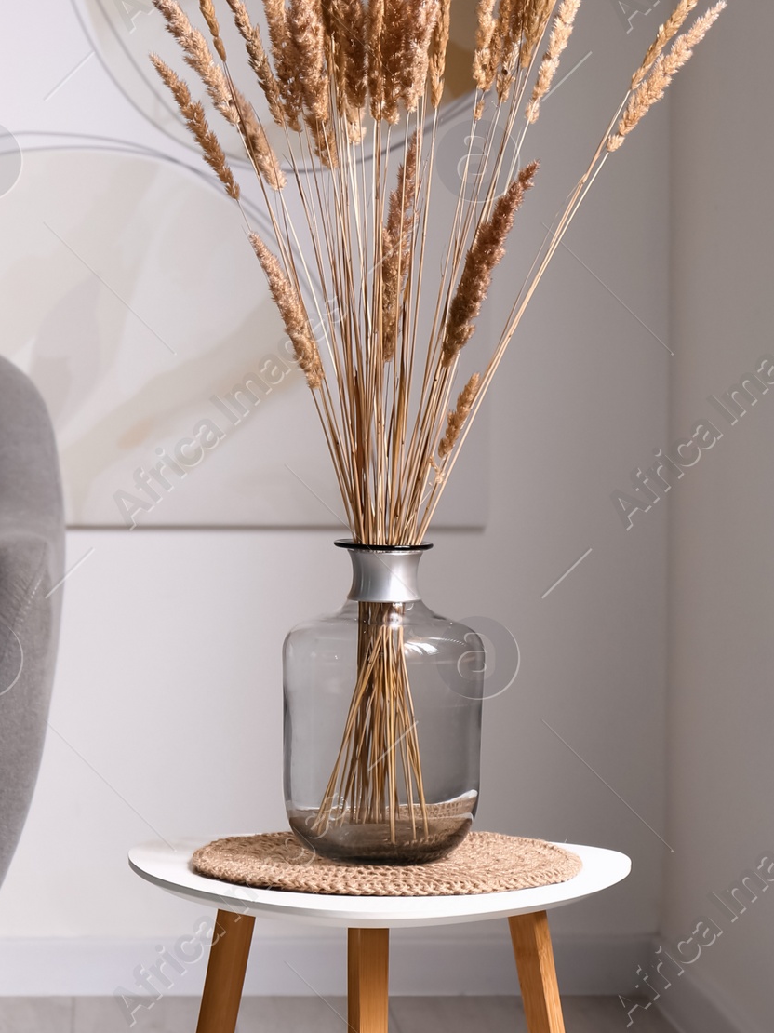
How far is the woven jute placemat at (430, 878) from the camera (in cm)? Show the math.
Opposite edges: (190, 866), (580, 861)
Actual size: about 32.5 cm
Apparent size = sqrt((580 - 190)^2 + (866 - 861)^2) = 390 px
Focal length: about 1820 px
Depth = focal length * actual size / apparent size = 1820 * 32.5 / 390 = 151.7 cm
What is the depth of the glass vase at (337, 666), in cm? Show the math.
Opposite edges: (390, 546), (374, 861)
Actual size: about 26.0 cm
Apparent size = sqrt((390 - 374)^2 + (861 - 546)^2) = 315 px
Depth = focal length * actual size / apparent size = 1820 * 26.0 / 315 = 150.2 cm
